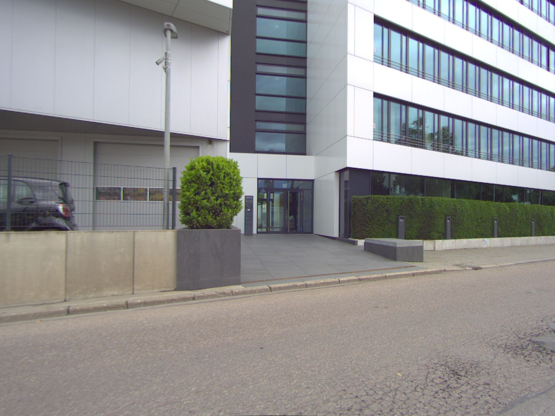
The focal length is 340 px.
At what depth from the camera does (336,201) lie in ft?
55.0

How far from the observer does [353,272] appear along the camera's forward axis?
312 inches

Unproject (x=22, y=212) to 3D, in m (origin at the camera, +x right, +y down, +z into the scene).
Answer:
(-4.50, 0.08, 6.04)

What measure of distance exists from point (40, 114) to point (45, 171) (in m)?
2.07

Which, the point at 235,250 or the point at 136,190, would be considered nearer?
the point at 235,250

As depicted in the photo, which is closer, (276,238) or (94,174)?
(94,174)

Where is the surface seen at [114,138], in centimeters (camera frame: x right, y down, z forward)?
(-631, -261, 1329)

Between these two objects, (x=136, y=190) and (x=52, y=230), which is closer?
(x=52, y=230)

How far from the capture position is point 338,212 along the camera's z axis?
1670 centimetres

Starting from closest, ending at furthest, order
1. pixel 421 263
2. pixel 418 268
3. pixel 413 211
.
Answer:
pixel 418 268
pixel 421 263
pixel 413 211

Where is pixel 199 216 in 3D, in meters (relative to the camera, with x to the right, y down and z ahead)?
(-1.51, 0.16, 6.61)

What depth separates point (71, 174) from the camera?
42.8ft

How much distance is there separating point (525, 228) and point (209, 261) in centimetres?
2011

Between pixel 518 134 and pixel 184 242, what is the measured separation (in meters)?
26.4

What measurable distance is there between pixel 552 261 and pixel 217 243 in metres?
12.0

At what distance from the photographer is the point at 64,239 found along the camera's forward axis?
538cm

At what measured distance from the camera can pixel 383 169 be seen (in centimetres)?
1641

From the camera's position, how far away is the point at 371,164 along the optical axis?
1609cm

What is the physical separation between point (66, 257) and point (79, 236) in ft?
1.16

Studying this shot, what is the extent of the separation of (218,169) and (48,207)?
121 inches

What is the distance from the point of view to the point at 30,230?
16.9 ft

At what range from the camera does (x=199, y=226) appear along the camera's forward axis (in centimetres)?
671

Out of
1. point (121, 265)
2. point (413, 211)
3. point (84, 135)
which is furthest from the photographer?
point (413, 211)
